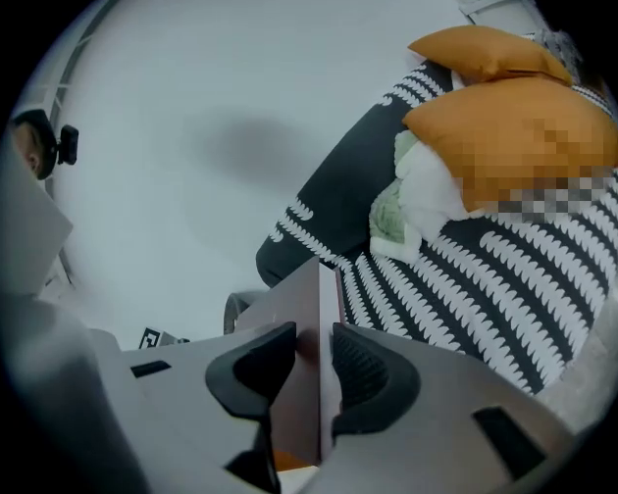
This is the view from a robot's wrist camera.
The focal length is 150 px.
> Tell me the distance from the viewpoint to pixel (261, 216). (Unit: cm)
56.8
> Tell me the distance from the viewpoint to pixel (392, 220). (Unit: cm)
37.5
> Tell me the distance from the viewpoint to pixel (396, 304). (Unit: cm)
30.1
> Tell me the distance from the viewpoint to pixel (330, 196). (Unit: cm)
47.3
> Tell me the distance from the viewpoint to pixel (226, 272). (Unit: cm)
67.1
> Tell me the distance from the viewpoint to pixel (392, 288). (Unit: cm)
33.3
